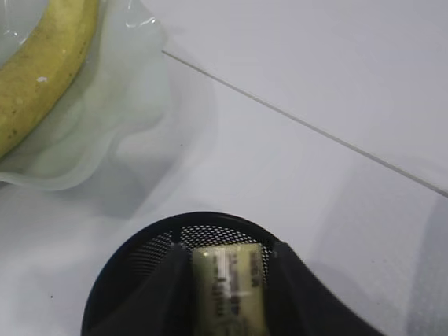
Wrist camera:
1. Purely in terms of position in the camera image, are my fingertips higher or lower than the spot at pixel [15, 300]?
higher
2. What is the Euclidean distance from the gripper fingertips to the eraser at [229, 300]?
0.016 meters
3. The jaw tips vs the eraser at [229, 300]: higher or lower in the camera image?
higher
